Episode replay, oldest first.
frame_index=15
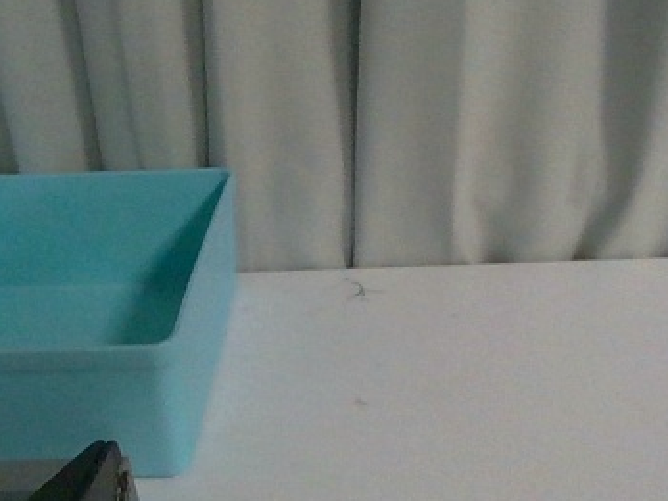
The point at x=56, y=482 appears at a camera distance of 3.4 inches.
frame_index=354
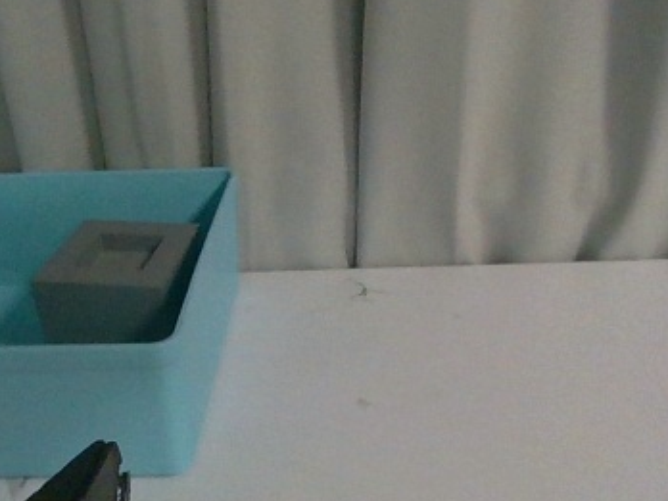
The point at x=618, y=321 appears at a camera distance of 23.1 inches.
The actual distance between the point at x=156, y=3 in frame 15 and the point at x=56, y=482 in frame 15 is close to 19.2 inches.
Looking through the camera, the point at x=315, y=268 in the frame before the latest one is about 26.1 inches away.
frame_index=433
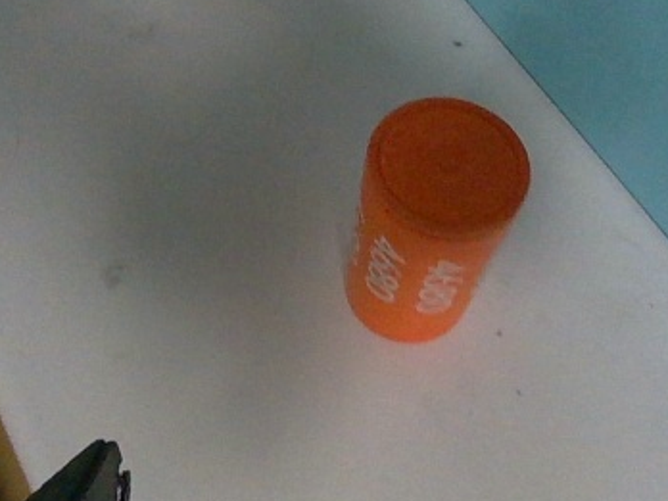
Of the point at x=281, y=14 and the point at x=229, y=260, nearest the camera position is the point at x=229, y=260.
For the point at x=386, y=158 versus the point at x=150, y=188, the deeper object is the point at x=150, y=188.
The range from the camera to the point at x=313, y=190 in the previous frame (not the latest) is 24.4 inches.
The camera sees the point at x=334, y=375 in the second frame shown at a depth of 21.2 inches.
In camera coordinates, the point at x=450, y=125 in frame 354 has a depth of 22.8 inches.
